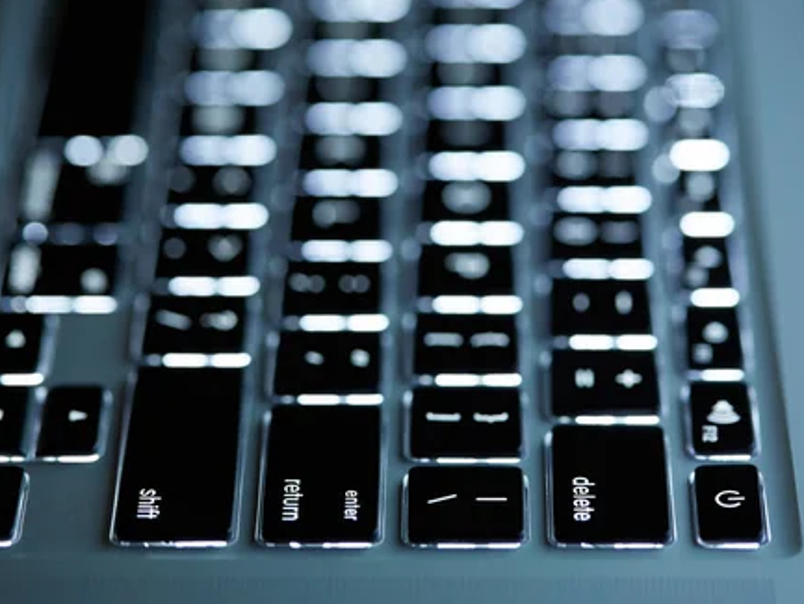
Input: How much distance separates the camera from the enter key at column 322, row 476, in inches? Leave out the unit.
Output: 8.8
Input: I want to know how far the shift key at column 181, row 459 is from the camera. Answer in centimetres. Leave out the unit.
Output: 22.4
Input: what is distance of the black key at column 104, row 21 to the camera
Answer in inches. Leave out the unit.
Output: 10.6
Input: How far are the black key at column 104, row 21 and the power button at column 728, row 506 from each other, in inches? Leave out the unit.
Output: 4.8
